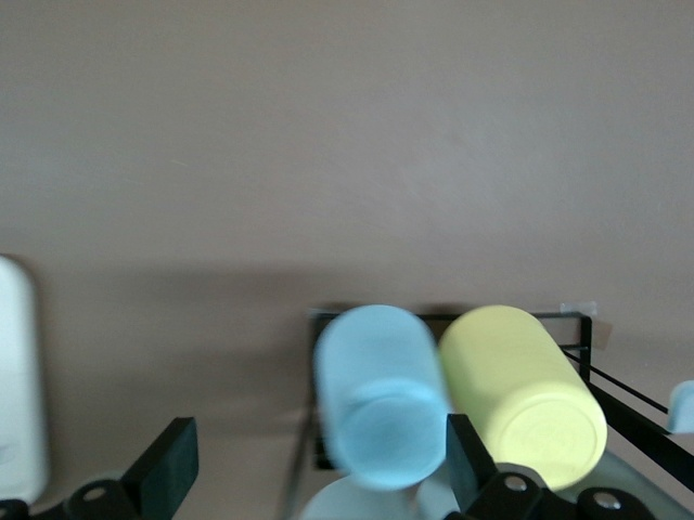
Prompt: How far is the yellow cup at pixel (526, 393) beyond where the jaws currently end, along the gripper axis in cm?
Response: roughly 1.6 cm

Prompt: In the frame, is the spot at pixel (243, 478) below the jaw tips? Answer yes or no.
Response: yes

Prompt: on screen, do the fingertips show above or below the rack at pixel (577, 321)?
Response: below

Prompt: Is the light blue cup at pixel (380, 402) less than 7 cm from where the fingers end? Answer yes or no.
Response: yes

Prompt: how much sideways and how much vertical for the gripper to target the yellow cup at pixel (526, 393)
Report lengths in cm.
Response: 8.6 cm to the right, 0.5 cm up

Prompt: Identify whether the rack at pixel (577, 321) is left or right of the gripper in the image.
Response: right

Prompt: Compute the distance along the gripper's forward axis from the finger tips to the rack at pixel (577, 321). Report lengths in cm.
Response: roughly 19.0 cm

